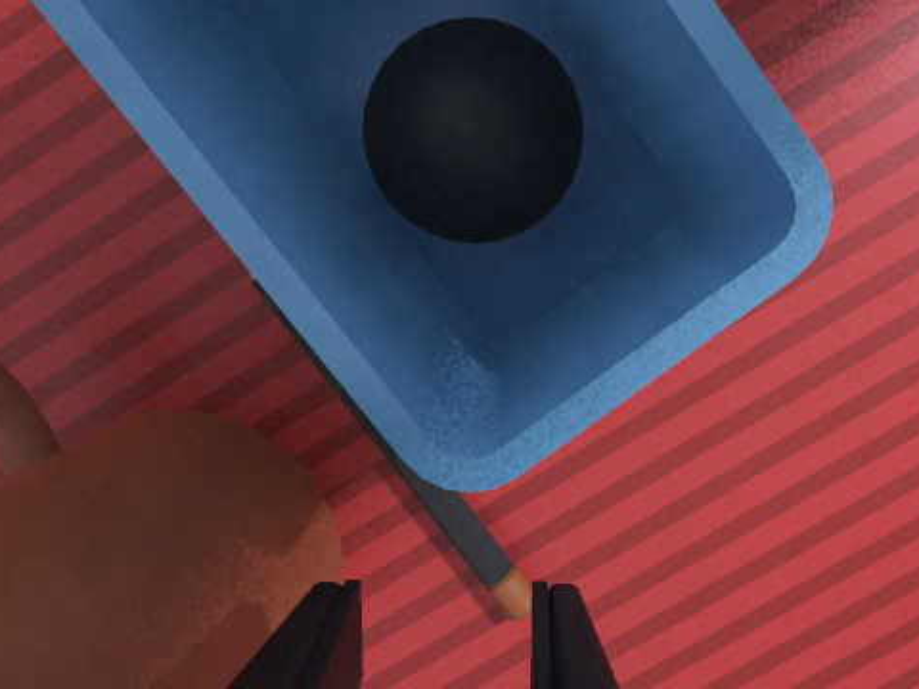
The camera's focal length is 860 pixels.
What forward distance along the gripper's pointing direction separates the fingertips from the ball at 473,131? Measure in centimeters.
3.3 centimeters
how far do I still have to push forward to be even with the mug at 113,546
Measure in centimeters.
1.1 centimeters
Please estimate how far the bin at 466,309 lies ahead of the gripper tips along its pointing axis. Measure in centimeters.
7.2 centimeters
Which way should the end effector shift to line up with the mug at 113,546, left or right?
left
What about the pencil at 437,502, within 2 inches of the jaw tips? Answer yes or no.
no
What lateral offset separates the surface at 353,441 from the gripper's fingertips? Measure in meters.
left: 0.027 meters
